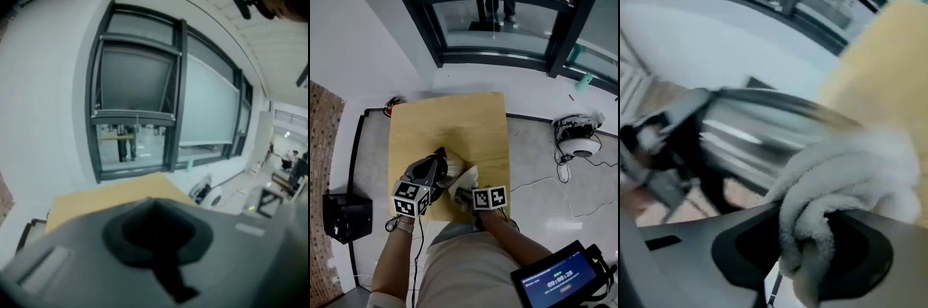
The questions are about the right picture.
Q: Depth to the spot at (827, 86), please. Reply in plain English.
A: The spot at (827, 86) lies at roughly 0.398m from the camera.
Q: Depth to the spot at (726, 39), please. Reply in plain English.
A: The spot at (726, 39) lies at roughly 0.596m from the camera.
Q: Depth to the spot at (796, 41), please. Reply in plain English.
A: The spot at (796, 41) lies at roughly 0.586m from the camera.
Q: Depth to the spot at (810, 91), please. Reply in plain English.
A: The spot at (810, 91) lies at roughly 0.800m from the camera.
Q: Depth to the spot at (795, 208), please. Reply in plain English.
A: The spot at (795, 208) lies at roughly 0.089m from the camera.
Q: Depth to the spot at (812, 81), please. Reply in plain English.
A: The spot at (812, 81) lies at roughly 0.701m from the camera.
